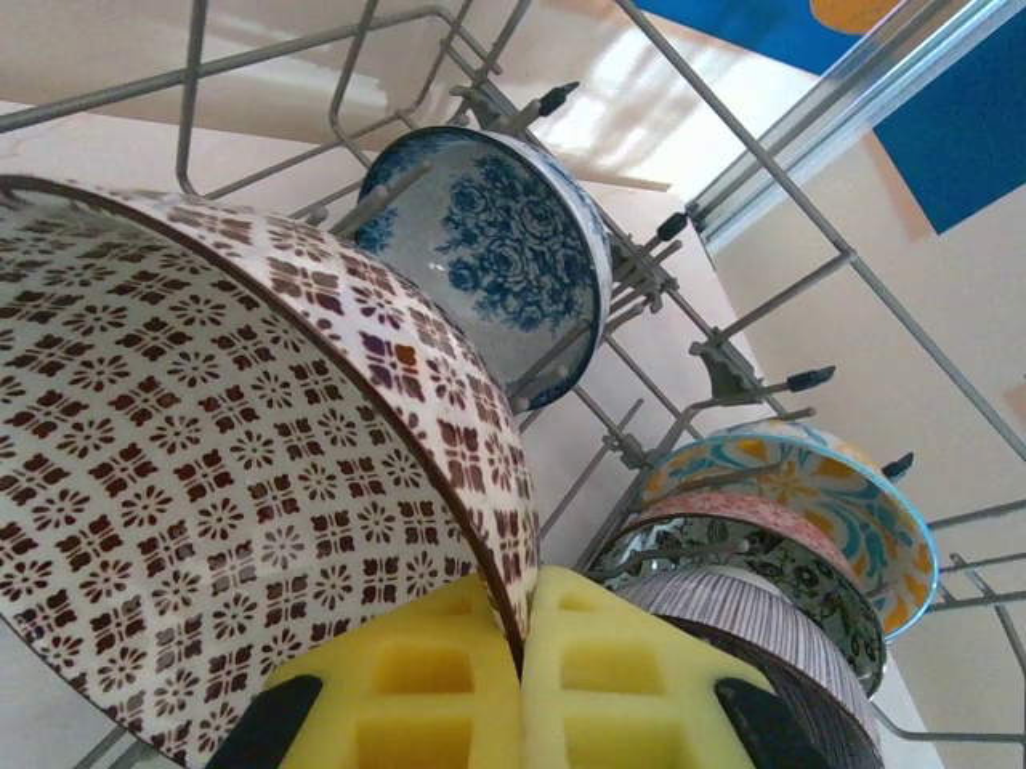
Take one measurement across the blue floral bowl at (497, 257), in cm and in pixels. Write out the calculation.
Real size ~ 10.7 cm
Edges: (396, 141), (596, 347)
Size in the image = sqrt((596 - 396)**2 + (347 - 141)**2) = 287 px
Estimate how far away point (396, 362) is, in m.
0.070
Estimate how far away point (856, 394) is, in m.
0.490
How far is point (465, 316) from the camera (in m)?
0.297
